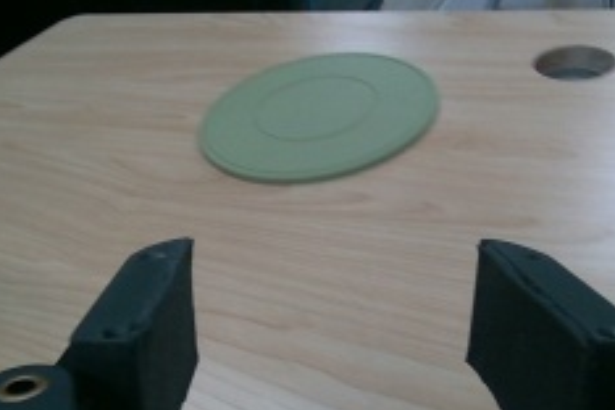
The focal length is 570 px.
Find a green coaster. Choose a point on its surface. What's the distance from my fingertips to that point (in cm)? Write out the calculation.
Where the fingertips would meet: at (333, 279), depth ≈ 11.2 cm
Green coaster: at (324, 114), depth ≈ 37.4 cm
Ahead = object depth - fingertip depth = 37.4 - 11.2 = 26.2 cm
Right of the fingertips ≈ 1.5 cm
Down from the fingertips ≈ -9.3 cm
Distance = √(ahead² + right² + down²) = √(26.2² + 1.5² + (-9.3)²) = 27.8 cm
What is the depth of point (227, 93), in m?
0.43
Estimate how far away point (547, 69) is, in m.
0.37
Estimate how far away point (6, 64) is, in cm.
58.9
